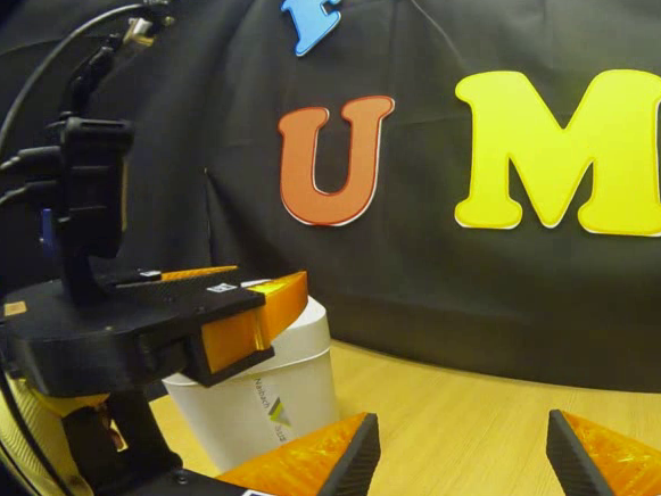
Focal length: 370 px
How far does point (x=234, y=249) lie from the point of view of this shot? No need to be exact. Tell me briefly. Along the camera's viewing axis, point (x=234, y=249) is 104 centimetres out.
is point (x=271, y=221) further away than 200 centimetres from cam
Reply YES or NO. NO.
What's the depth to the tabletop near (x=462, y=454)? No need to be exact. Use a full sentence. The photo places the tabletop near (x=462, y=454) at a depth of 42 centimetres.
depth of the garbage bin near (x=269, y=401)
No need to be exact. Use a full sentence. The photo places the garbage bin near (x=269, y=401) at a depth of 36 centimetres.
